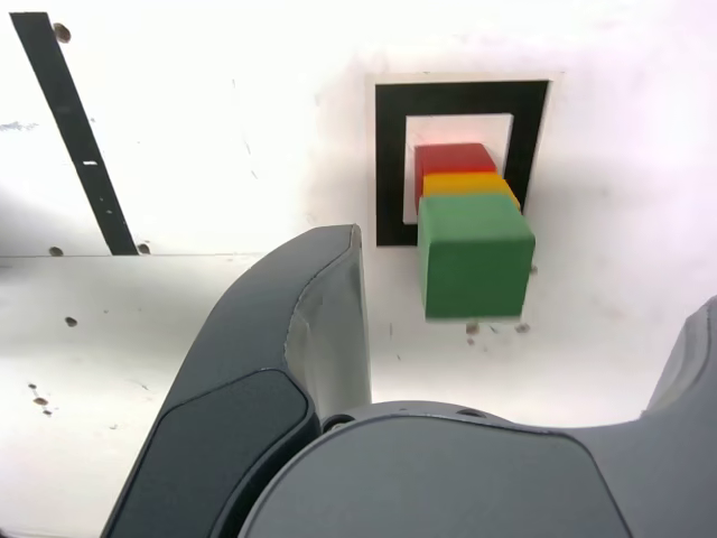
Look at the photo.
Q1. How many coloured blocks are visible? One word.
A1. Three

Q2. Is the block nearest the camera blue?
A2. No, the nearest block is green.

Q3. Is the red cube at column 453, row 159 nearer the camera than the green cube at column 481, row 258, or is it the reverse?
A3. The green cube sits closer.

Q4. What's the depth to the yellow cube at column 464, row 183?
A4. That's 8.6 in.

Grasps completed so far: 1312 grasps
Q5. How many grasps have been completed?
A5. So far, 1312 grasps have been completed.

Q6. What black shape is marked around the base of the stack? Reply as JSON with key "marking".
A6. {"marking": "square outline"}

